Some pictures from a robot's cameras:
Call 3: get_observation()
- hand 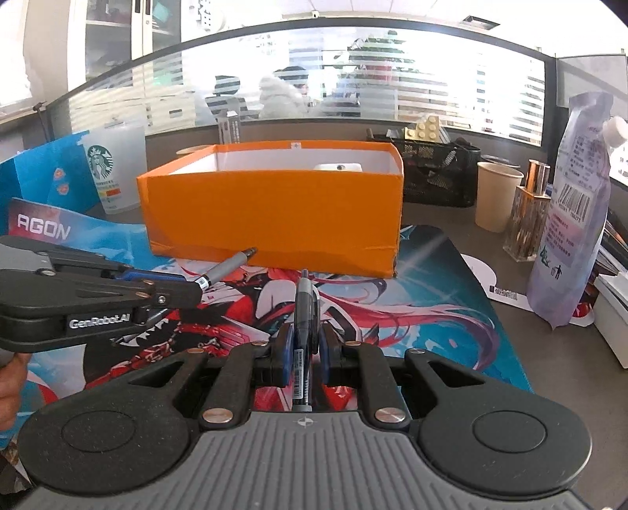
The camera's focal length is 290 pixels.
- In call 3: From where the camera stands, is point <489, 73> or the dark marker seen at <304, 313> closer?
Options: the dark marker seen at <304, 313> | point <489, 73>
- the dark marker seen at <304, 313>
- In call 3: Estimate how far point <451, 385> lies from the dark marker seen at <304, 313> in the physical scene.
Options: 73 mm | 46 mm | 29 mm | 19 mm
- 73 mm
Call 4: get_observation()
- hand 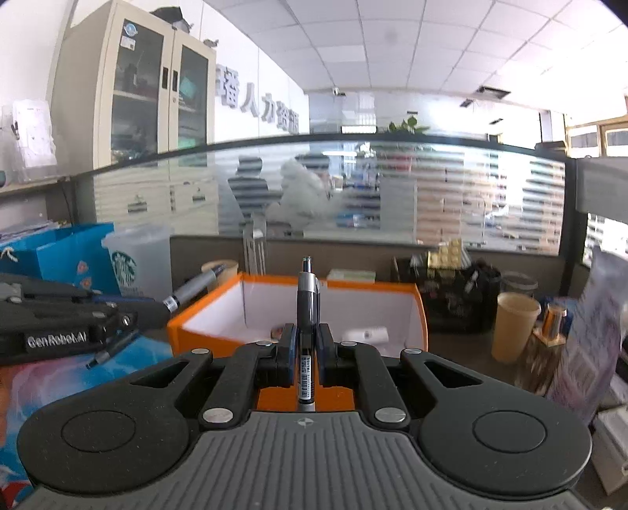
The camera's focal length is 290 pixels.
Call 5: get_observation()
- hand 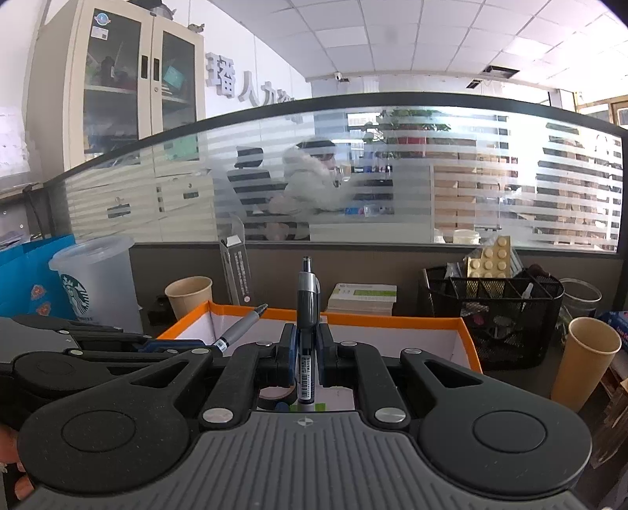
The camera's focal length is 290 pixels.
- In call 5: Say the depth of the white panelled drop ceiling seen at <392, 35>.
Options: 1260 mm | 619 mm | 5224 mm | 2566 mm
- 2566 mm
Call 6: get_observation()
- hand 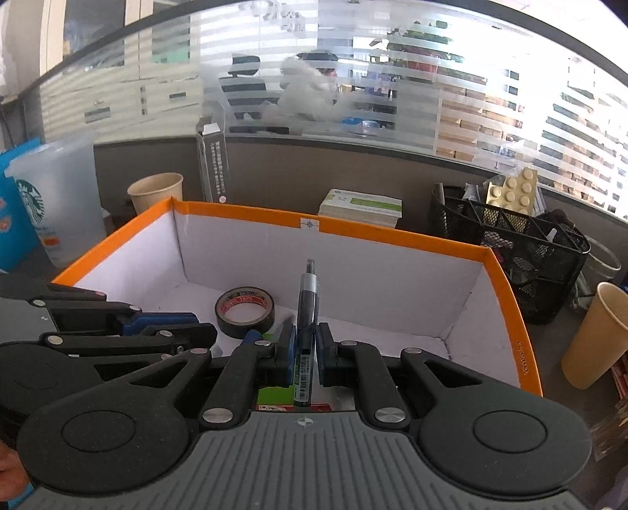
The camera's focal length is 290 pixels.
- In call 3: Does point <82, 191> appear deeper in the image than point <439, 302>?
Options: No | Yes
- Yes
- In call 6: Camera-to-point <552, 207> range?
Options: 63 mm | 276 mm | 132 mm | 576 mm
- 276 mm
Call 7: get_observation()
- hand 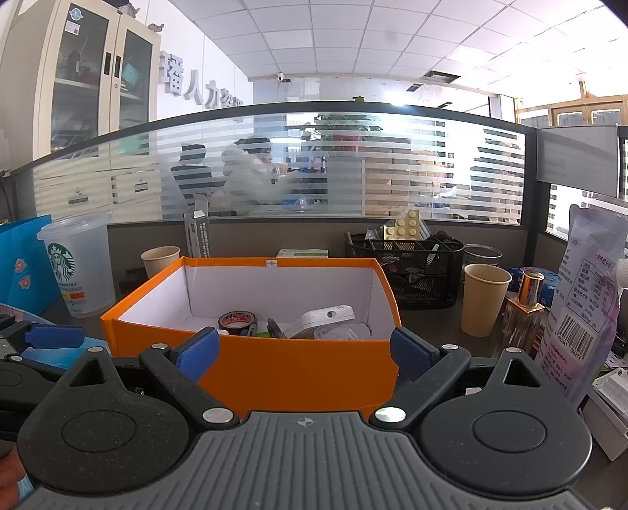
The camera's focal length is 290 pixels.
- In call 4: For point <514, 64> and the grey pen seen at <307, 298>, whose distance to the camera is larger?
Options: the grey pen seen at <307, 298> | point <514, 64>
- point <514, 64>
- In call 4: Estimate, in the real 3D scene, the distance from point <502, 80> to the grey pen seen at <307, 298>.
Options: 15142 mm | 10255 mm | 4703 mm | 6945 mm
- 4703 mm
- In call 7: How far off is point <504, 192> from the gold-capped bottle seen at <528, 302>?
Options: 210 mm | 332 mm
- 332 mm
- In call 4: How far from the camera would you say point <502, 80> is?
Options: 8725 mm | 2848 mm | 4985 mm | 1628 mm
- 2848 mm
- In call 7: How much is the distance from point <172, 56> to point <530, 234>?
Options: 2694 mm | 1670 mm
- 2694 mm
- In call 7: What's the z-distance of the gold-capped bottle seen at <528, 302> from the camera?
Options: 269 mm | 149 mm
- 269 mm
